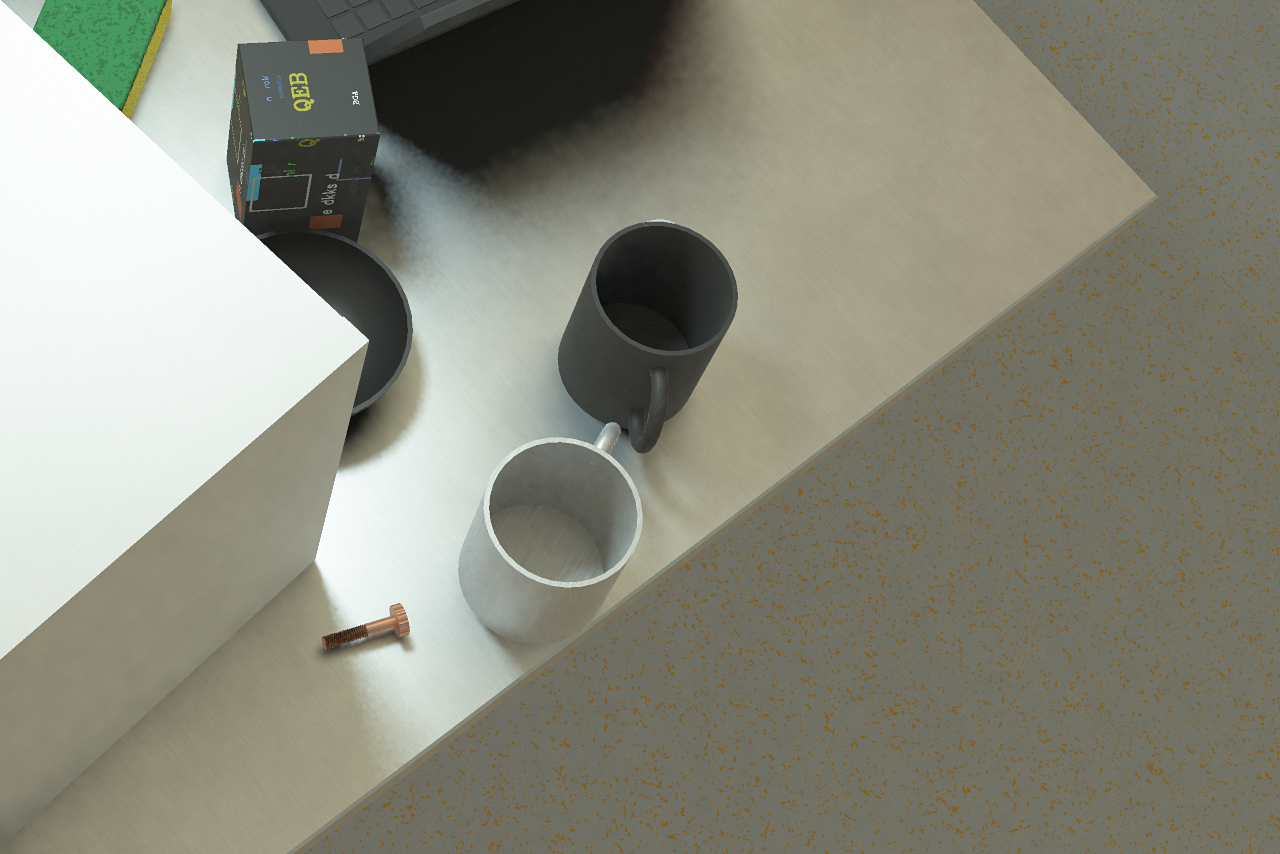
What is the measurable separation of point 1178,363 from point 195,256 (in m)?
1.765

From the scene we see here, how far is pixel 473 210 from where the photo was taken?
141.1cm

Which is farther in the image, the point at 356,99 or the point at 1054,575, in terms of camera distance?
the point at 1054,575

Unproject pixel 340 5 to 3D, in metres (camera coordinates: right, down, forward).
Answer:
(-0.194, -0.273, 1.437)

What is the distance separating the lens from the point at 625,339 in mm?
1277

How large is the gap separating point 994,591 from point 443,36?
3.833 ft

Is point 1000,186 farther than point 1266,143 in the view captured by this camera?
No

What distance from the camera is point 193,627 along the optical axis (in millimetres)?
1174

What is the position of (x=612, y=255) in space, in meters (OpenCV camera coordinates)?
(-0.016, -0.103, 1.327)

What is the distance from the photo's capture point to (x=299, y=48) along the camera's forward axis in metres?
1.279

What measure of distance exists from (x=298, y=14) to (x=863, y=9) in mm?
394

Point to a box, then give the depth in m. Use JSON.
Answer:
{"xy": [302, 136], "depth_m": 1.255}

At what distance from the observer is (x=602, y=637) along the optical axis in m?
2.292

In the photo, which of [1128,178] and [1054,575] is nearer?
[1128,178]

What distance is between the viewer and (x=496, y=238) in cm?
140.6

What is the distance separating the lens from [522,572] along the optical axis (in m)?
1.212

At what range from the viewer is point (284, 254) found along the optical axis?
1.341 metres

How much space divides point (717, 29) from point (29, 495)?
0.697 m

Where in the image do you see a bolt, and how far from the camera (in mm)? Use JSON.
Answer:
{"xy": [372, 628], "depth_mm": 1269}
